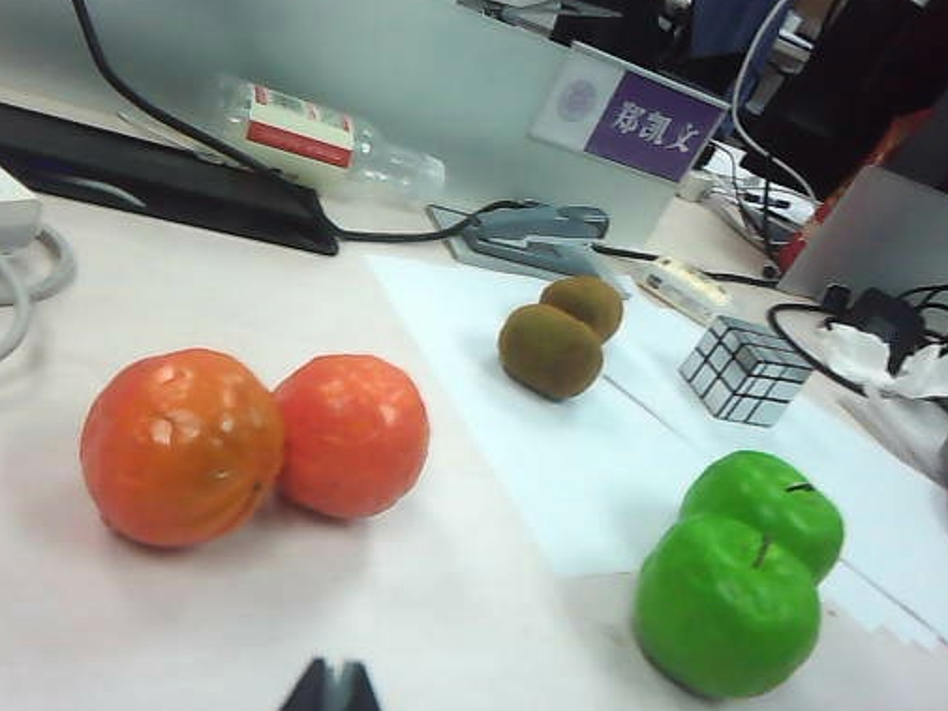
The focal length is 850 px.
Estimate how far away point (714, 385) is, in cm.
65.0
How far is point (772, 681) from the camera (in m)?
0.374
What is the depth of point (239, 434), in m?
0.322
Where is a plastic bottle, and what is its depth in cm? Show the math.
Pixel: (325, 149)
Edge pixels: (209, 106), (438, 192)
Apparent size = sqrt((438 - 209)**2 + (192 - 106)**2) = 245 px
Real size ~ 20.1 cm
Depth = focal length * real size / apparent size = 850 * 20.1 / 245 = 69.7 cm
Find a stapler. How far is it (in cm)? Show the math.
Pixel: (539, 239)
Edge pixels: (535, 275), (549, 205)
Apparent size = sqrt((549 - 535)**2 + (275 - 205)**2) = 71 px
Real size ~ 6.1 cm
Depth = focal length * real size / apparent size = 850 * 6.1 / 71 = 73.0 cm
